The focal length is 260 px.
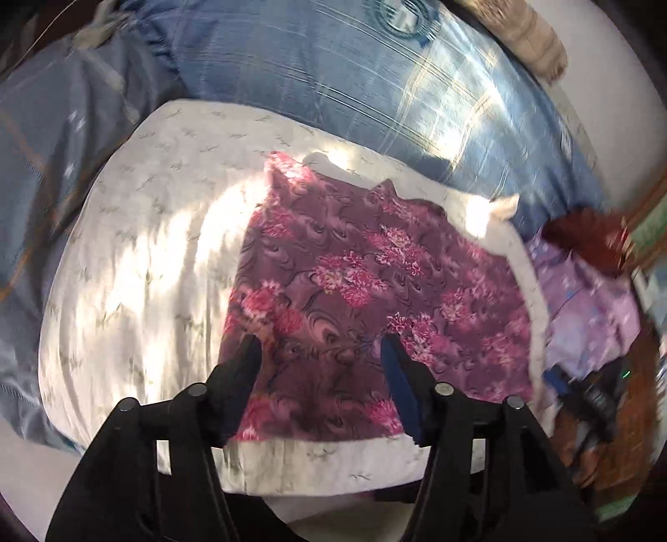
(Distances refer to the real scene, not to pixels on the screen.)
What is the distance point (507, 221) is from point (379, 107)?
45.2 cm

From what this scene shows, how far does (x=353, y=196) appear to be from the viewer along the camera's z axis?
1.024 ft

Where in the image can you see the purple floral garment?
[367,292]

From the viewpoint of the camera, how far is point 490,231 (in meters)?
0.50

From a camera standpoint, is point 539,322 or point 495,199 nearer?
point 539,322

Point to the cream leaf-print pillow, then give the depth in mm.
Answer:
(146, 267), 204 mm

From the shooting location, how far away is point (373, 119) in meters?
0.41

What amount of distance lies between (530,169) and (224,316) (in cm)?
72.2

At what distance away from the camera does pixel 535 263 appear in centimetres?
53.6

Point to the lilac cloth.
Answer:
(584, 304)

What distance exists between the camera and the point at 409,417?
0.249 feet

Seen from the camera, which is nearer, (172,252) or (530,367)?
(172,252)

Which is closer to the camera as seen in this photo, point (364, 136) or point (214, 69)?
point (214, 69)

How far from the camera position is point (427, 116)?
40.5 cm

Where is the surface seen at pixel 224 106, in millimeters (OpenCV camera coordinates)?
(-166, -283, 346)

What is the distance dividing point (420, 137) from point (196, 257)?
0.45 metres

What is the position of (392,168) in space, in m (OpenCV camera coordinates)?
(0.134, -0.200, 0.451)

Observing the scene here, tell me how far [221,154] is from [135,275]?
203 millimetres

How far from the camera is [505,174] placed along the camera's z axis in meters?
0.47

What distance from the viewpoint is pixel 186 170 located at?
278 mm
